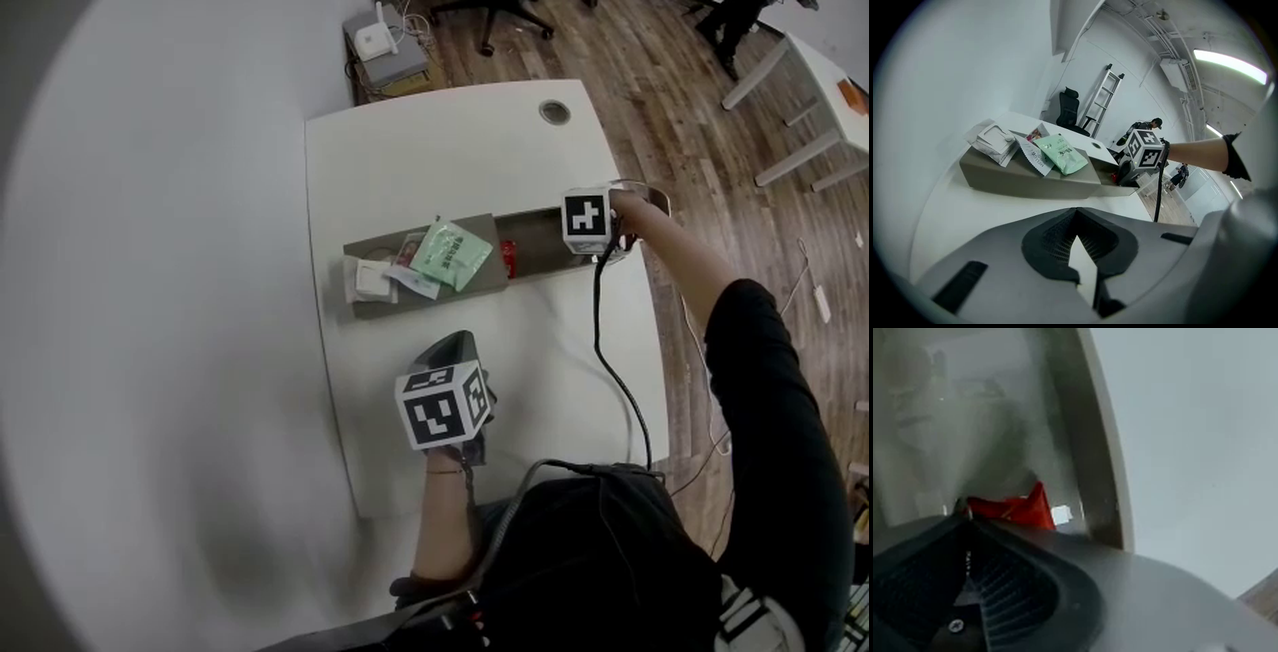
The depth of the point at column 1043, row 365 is 0.11 m.
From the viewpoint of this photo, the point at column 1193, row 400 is 0.14 m away.
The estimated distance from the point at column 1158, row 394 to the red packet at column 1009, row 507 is 0.11 m.
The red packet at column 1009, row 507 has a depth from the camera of 0.13 m.
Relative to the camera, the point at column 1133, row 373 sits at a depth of 0.13 m.
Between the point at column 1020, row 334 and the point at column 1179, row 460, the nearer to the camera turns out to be the point at column 1020, row 334.
